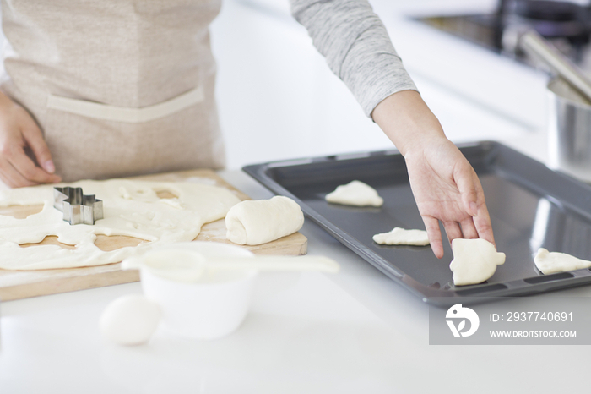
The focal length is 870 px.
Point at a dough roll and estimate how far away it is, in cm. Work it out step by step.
Location: (262, 221)
Edges: (226, 227), (302, 213)
Size in the image = sqrt((302 - 226)^2 + (227 - 213)^2) = 77 px
Physical size ≈ 8.0 cm
Distance from the camera = focal length * physical size / size in the image = 870 * 8.0 / 77 = 90.4 cm
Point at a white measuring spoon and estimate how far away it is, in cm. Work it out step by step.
Location: (203, 264)
Edges: (121, 264), (338, 264)
Size in the image = 338 - 121 = 217 px
Physical size ≈ 18.2 cm
Distance from the camera = focal length * physical size / size in the image = 870 * 18.2 / 217 = 73.0 cm
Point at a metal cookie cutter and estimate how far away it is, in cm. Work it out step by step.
Location: (78, 205)
Edges: (53, 194), (102, 217)
Size in the image = sqrt((102 - 53)^2 + (217 - 194)^2) = 54 px
Physical size ≈ 5.7 cm
Distance from the camera = focal length * physical size / size in the image = 870 * 5.7 / 54 = 91.8 cm
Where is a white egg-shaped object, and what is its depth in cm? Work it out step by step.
Location: (130, 320)
Edges: (100, 328), (161, 311)
Size in the image = sqrt((161 - 100)^2 + (328 - 311)^2) = 63 px
Physical size ≈ 5.2 cm
Distance from the camera = focal length * physical size / size in the image = 870 * 5.2 / 63 = 71.8 cm
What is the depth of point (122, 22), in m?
1.05
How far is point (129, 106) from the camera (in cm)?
110.0
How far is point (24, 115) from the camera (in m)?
1.08
